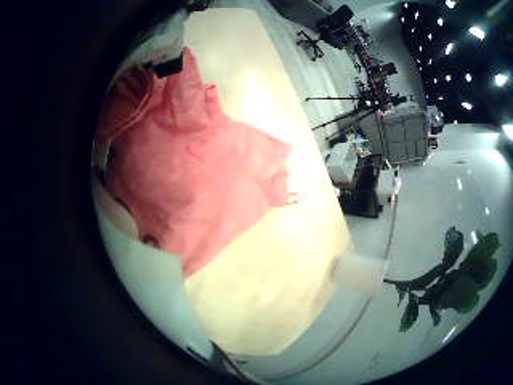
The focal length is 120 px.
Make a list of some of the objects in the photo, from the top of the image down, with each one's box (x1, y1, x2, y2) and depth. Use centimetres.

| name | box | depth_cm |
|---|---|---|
| white box | [325, 143, 357, 183] | 121.1 |
| white box | [377, 168, 394, 205] | 108.3 |

